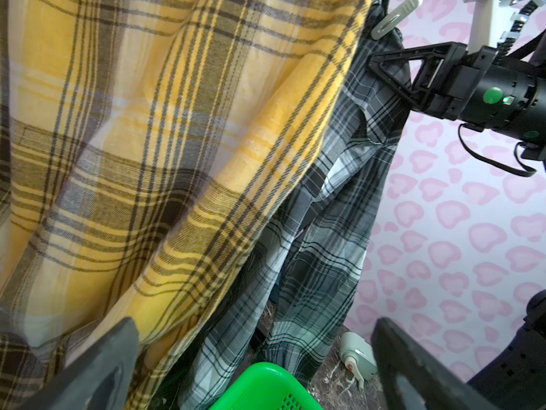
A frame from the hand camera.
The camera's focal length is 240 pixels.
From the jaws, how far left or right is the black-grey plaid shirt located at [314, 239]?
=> 9.6 centimeters right.
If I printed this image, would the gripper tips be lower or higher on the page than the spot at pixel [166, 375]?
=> Higher.
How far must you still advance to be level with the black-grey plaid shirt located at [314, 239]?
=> 25.3 centimeters.
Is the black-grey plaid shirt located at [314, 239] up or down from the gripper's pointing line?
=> Down.
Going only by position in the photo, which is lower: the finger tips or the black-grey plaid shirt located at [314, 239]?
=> The finger tips.
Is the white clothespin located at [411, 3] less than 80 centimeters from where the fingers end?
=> Yes.
